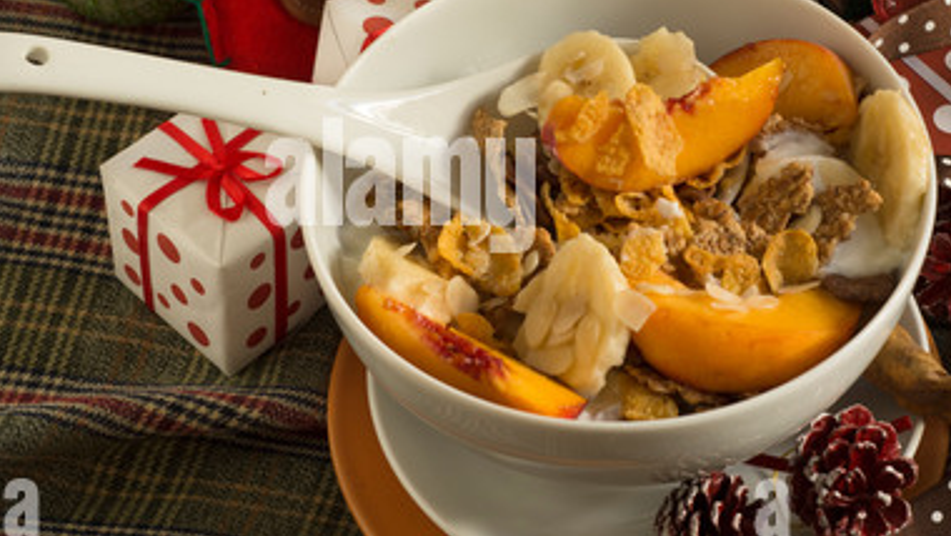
How far apart, point to point, are the peach slice at (686, 126) and the white gift box at (211, 236)? Tell me briefly.
Best guess: 12.8 centimeters.
From this photo, how wide is the white gift box at (211, 236)? Tell me briefly.
I'd estimate 4.9 centimeters.
From the camera, how far is the white ceramic bowl at (529, 31)? Tell me briefly.
I'd say 51.9 centimeters.
What's the range from the camera to the white plastic spoon? Tell me briefly.
About 46.8 centimeters.
Need to know how long the cereal in bowl at (659, 231) is before moving on. Tell me briefly.
Maybe 13.3 centimeters.
need distance the white ceramic bowl at (529, 31) to the cereal in bowl at (659, 231)
Tell me briefly.
Close to 7.9 centimeters.
